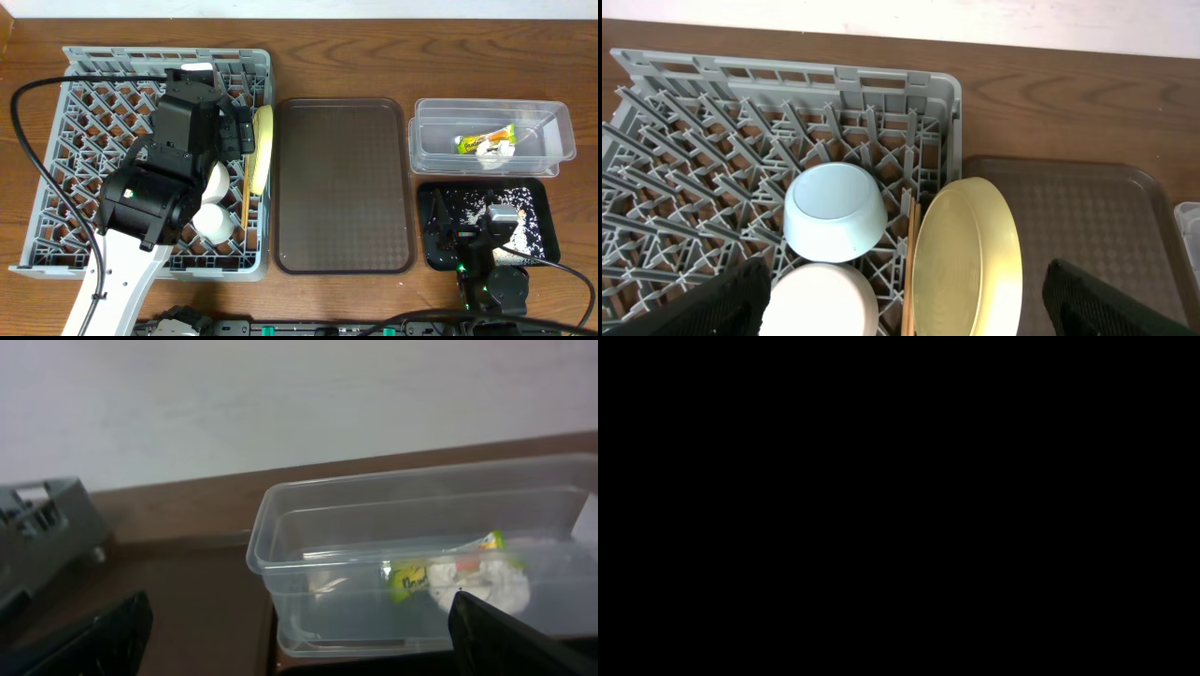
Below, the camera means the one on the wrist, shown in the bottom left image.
Am I closer to the tub at column 375, row 526 or to the rack at column 42, row 522? Answer in a sentence.
=> Given the tub at column 375, row 526 and the rack at column 42, row 522, the closer one to the gripper is the tub.
